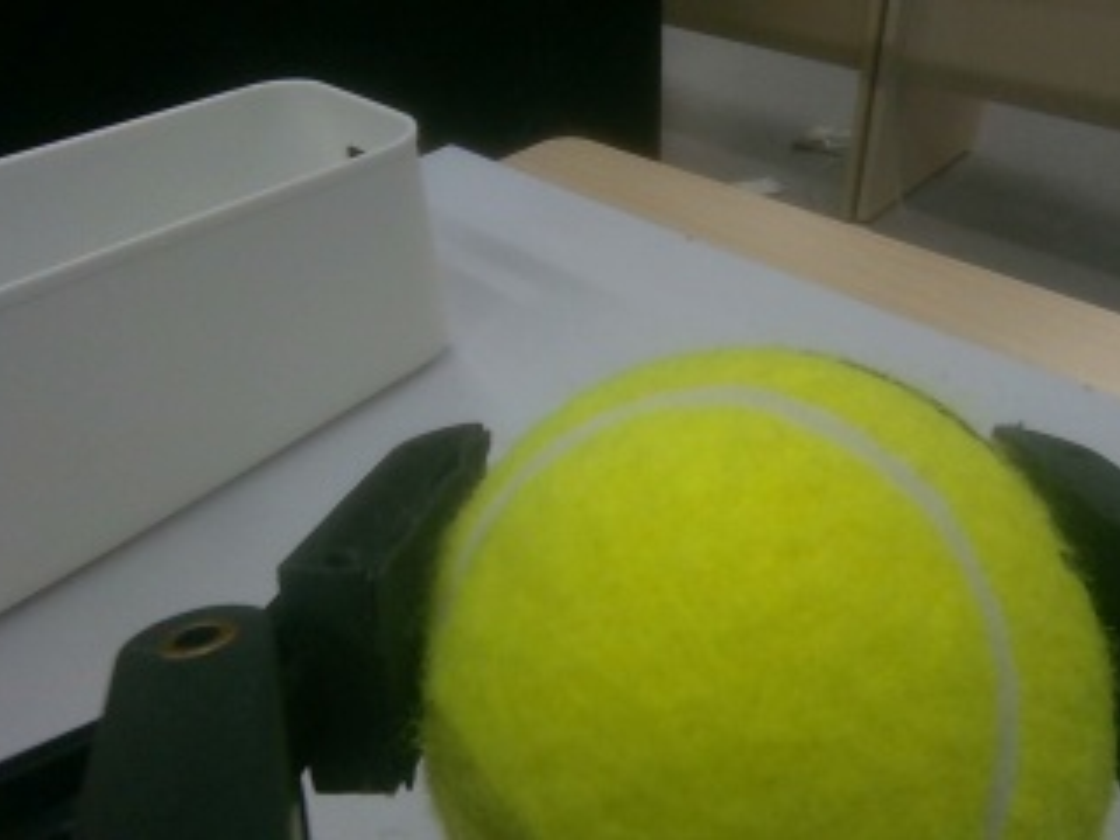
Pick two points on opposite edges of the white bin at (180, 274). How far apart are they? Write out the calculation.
Physical span ≈ 13.4 cm
Edges: (98, 134), (201, 491)
Span in pixels = √((201 - 98)² + (491 - 134)²) = 372 px
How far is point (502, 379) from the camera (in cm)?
31.3
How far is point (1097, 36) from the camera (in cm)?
130.0
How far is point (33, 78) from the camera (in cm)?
85.0
